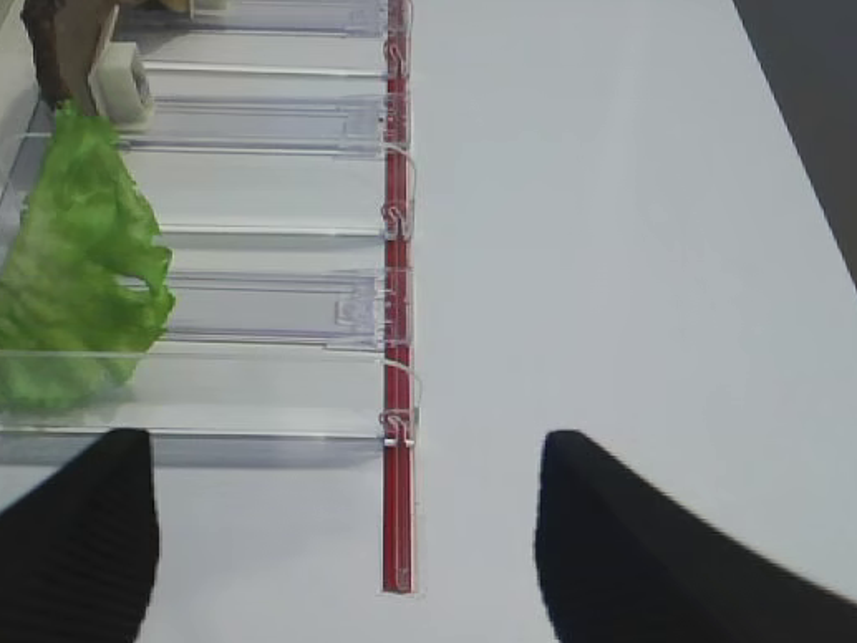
the lettuce camera depth (cm)	29
the red strip observed depth (cm)	37
the lettuce width estimate (cm)	6
